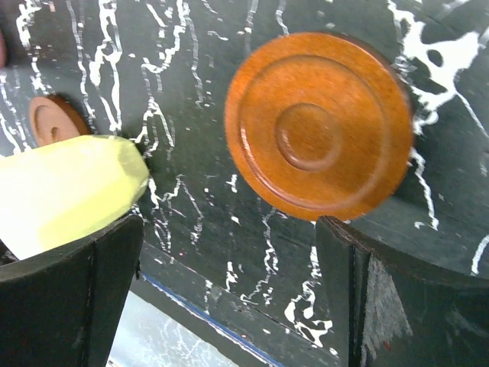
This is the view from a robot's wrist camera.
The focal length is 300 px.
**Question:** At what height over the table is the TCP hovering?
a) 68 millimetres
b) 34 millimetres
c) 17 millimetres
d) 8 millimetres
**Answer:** a

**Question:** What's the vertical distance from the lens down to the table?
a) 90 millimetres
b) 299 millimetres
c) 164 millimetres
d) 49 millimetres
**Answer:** c

